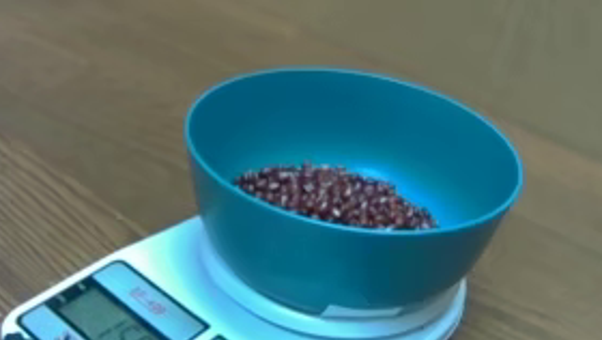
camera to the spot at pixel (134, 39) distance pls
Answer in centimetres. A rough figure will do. 69 centimetres
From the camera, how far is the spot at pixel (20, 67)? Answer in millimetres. 606 millimetres
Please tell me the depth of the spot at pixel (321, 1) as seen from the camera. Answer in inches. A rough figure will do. 30 inches
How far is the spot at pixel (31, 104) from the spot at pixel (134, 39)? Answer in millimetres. 162 millimetres
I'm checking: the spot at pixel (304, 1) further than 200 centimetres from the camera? nope
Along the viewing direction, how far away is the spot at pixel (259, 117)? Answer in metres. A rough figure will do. 0.41 metres
